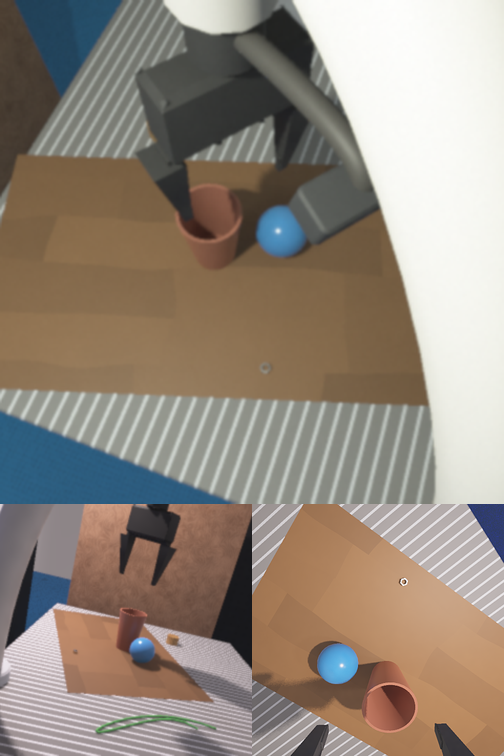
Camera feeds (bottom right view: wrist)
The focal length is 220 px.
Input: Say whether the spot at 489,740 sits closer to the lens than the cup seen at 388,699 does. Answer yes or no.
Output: no
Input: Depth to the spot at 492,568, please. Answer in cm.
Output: about 31.6 centimetres
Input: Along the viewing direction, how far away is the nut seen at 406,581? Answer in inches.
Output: about 12.4 inches
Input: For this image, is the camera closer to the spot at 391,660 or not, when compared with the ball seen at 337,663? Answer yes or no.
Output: no
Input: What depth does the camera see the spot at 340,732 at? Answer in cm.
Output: about 37.4 centimetres
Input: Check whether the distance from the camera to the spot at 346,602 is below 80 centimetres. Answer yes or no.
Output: yes
